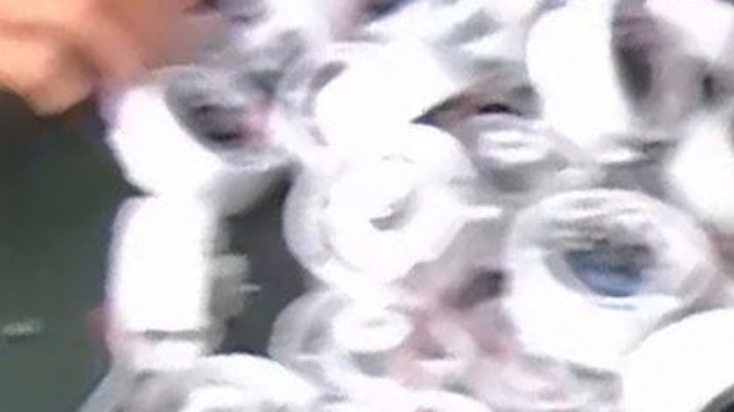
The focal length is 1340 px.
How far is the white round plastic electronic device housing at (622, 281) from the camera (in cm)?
41.2
